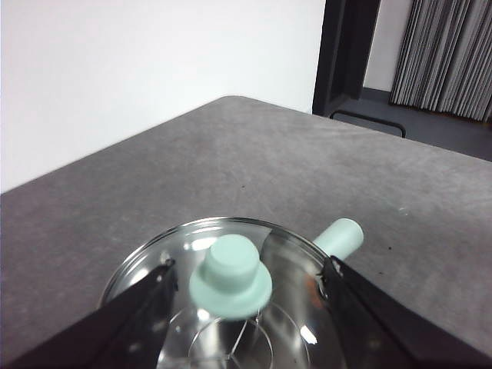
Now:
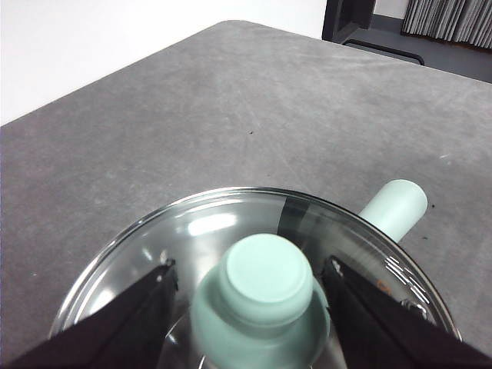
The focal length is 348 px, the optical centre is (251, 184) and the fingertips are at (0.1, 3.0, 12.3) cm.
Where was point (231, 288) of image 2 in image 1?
[213, 261]
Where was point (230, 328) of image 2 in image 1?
[214, 289]
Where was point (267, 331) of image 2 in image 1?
[235, 287]
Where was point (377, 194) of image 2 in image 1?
[326, 229]
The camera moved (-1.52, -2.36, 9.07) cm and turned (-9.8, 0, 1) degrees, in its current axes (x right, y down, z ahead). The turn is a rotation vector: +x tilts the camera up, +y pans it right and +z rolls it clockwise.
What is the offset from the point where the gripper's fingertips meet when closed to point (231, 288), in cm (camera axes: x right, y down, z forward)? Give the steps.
Match in image 1: (213, 261)
Lens distortion: small
Corrected for the turn = (213, 261) rotated by (9.8, 0, -1) degrees = (215, 201)
Disparity in y = 201 - 288 = -87 px
Pixels from centre = 201 - 184 = 17 px
Depth = (focal length * move down - pixels from centre * move ahead) / disparity = (348 * (-2.36) - 17 * 9.07) / (-87) = (-821.28 - 154.19) / (-87) = -975.47 / (-87) = 11.2 cm
Right of the camera = (x - centre x) * depth / focal length = (231 - 251) * 11.2 / 348 = -0.6 cm
Down from the camera = (y - centre y) * depth / focal length = (288 - 184) * 11.2 / 348 = 3.3 cm
Offset = (right, down, depth) - fingertips = (-0.6, 3.3, 11.2) - (0.1, 3.0, 12.3) = (-0.7, 0.3, -1.1) cm
Would closing now pinch that exact spot? yes
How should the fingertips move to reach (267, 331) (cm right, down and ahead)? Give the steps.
Match in image 1: (235, 287)
Lens distortion: small
Corrected for the turn = (235, 287) rotated by (9.8, 0, -1) degrees = (237, 225)
Disparity in y = 225 - 331 = -106 px
Pixels from centre = 225 - 184 = 41 px
Depth = (focal length * move down - pixels from centre * move ahead) / disparity = (348 * (-2.36) - 41 * 9.07) / (-106) = (-821.28 - 371.87) / (-106) = -1193.15 / (-106) = 11.3 cm
Right of the camera = (x - centre x) * depth / focal length = (267 - 251) * 11.3 / 348 = 0.5 cm
Down from the camera = (y - centre y) * depth / focal length = (331 - 184) * 11.3 / 348 = 4.8 cm
Offset = (right, down, depth) - fingertips = (0.5, 4.8, 11.3) - (0.1, 3.0, 12.3) = (0.4, 1.8, -1.0) cm
Would closing now pinch that exact spot? maybe
